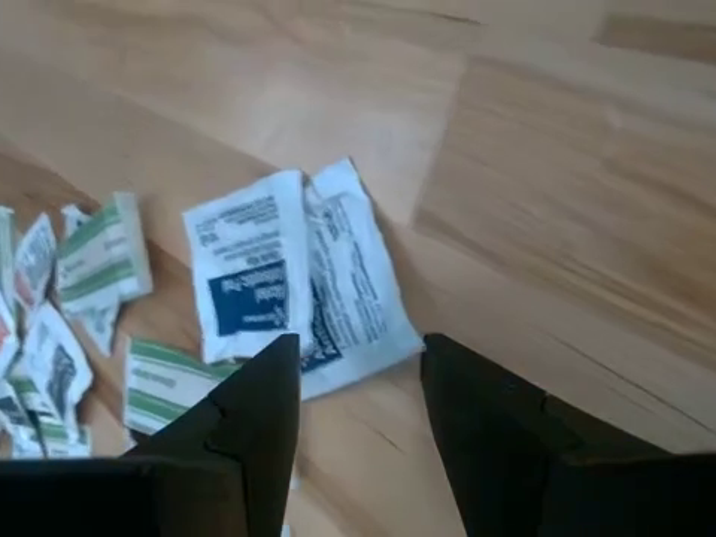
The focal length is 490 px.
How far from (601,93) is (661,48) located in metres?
0.010

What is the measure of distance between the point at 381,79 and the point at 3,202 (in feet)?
0.765

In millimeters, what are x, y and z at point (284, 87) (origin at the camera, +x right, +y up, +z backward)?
(-20, 49, -128)

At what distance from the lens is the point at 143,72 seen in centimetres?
16.0

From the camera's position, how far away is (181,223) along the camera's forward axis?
15.9cm

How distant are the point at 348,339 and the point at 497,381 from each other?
47 millimetres

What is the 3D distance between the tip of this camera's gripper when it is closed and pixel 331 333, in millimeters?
17

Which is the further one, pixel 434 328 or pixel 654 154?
pixel 434 328

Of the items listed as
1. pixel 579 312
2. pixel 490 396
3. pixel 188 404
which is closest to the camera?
pixel 490 396

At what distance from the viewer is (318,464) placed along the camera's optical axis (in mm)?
138

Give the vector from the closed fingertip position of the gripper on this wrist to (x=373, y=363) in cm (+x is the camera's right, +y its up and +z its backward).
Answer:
(0.2, -0.5, -0.9)

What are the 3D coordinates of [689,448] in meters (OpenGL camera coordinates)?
(0.058, -0.032, -0.089)

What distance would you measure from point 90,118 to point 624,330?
194 millimetres

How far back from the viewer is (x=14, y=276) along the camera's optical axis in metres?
0.241

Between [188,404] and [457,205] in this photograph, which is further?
[188,404]

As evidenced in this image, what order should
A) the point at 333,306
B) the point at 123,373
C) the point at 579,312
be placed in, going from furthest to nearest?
the point at 123,373
the point at 333,306
the point at 579,312

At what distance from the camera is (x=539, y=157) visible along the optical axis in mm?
96

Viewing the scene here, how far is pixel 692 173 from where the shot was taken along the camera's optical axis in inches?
3.30

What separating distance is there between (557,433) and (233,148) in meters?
0.115

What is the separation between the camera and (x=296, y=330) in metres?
0.131

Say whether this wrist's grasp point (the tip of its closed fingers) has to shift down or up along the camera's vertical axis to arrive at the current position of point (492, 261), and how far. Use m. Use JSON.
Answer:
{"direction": "up", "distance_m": 0.020}

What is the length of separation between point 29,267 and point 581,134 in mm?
243

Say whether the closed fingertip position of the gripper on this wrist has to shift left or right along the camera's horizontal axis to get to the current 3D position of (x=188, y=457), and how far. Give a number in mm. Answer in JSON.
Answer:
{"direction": "left", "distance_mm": 22}

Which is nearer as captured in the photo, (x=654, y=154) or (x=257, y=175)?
(x=654, y=154)

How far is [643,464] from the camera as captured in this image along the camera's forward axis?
4.5cm

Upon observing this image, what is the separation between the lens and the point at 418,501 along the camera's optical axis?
0.122 meters

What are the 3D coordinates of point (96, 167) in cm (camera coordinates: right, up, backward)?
(-10.5, 4.0, -18.5)
